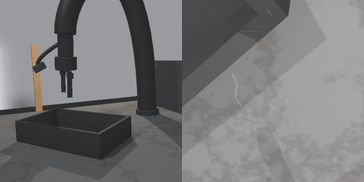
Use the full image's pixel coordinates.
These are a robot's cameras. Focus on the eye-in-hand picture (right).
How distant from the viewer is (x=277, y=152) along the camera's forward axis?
0.246m

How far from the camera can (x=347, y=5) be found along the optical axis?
0.194 metres

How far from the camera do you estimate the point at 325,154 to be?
24.4 centimetres

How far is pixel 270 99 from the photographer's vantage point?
22.7 cm

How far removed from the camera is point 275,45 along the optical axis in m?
0.209
